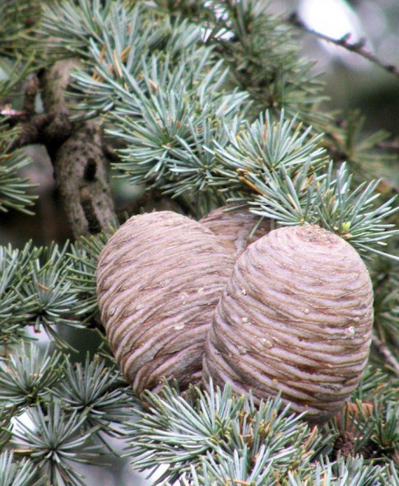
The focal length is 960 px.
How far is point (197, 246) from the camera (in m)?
0.43
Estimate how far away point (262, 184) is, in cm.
44.3
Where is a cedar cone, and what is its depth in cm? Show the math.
Location: (294, 322)
Edge pixels: (274, 394), (318, 226)
Size in pixels = √((318 − 274)² + (394 − 226)²) = 174 px
True size ≈ 7.0 cm
Depth = focal length × true size / size in pixels = 960 × 7.0 / 174 = 38.6 cm
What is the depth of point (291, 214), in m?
0.43
